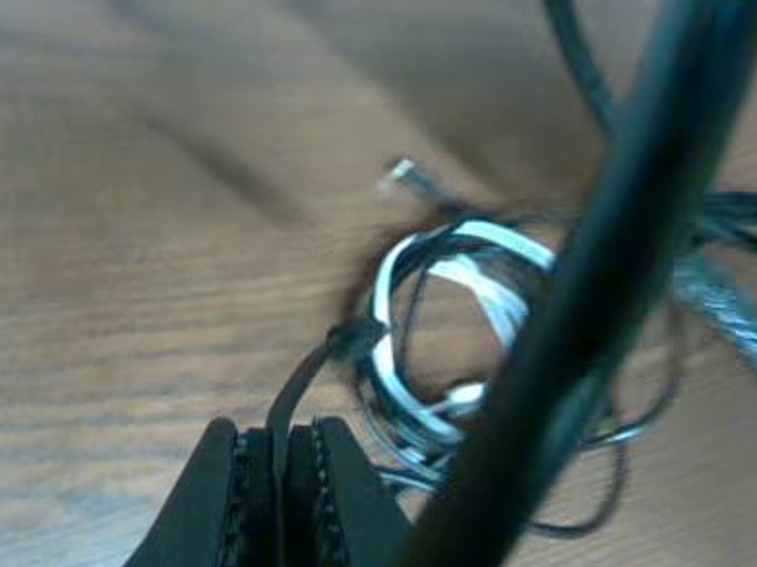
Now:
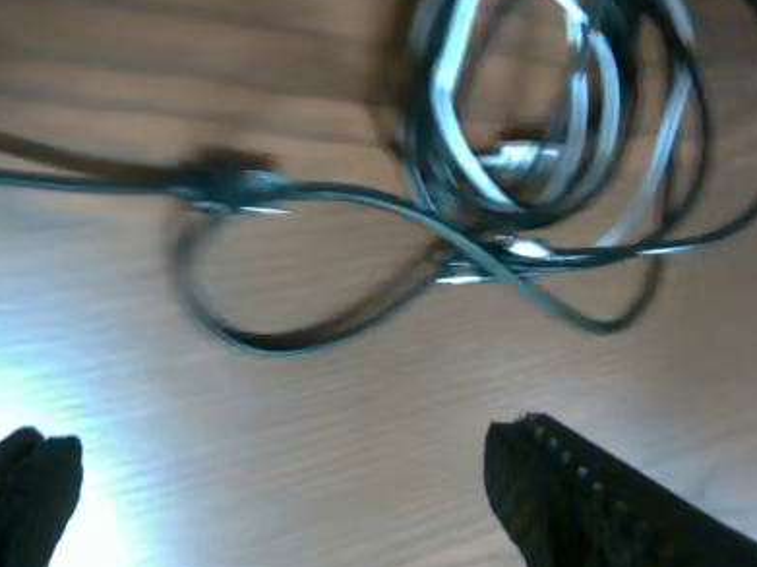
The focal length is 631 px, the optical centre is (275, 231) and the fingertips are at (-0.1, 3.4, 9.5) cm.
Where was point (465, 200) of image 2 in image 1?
[430, 439]
